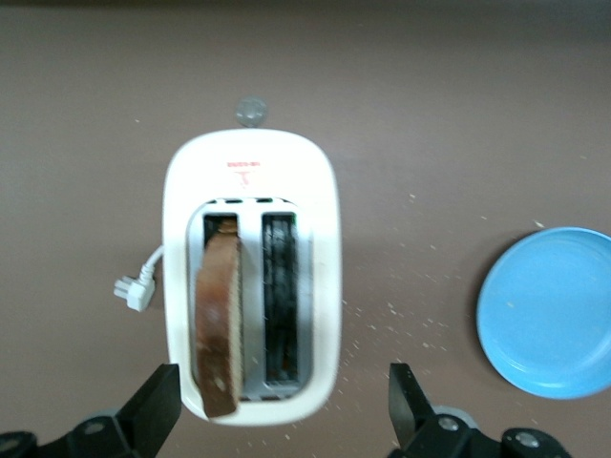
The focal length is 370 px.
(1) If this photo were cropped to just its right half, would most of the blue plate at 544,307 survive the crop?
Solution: Yes.
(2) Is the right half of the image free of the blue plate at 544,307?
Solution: No.
